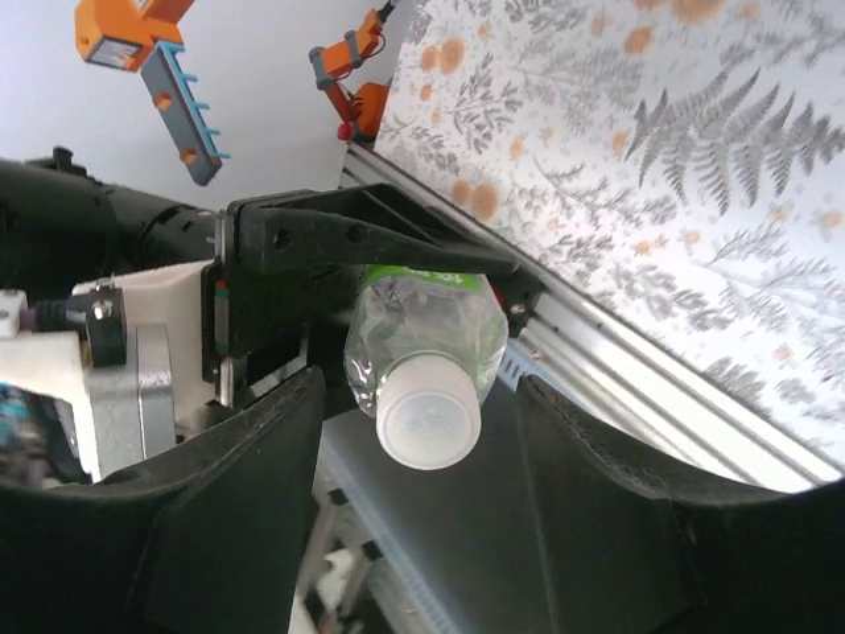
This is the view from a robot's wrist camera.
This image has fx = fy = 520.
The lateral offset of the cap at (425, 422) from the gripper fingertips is 0.2 cm to the right.
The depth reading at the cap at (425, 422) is 15.3 cm.
